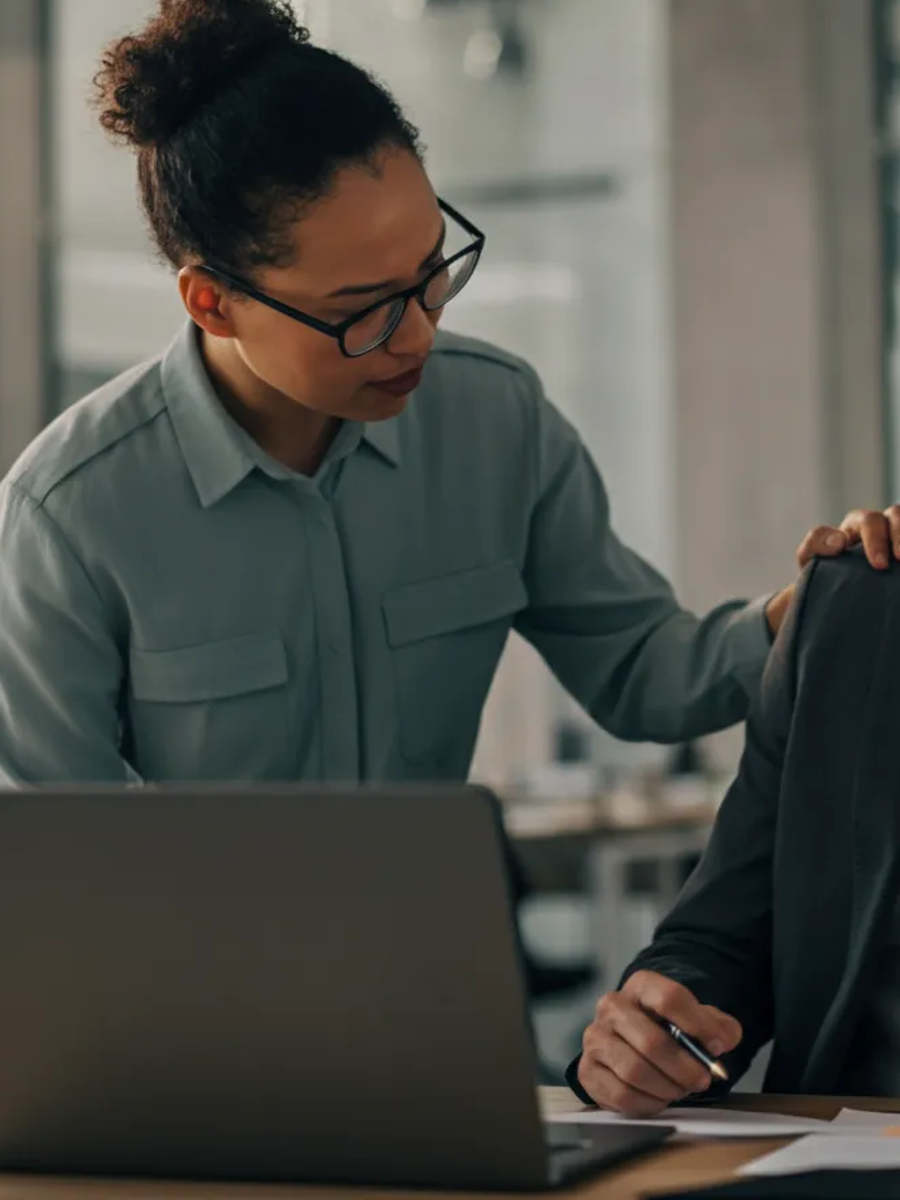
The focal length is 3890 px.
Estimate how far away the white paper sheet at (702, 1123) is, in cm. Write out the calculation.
Edges: (549, 1122), (826, 1122)
True size ≈ 16.4 cm
Apparent size = 826 - 549 = 277 px
Depth = focal length · true size / apparent size = 3890 · 16.4 / 277 = 230.3 cm
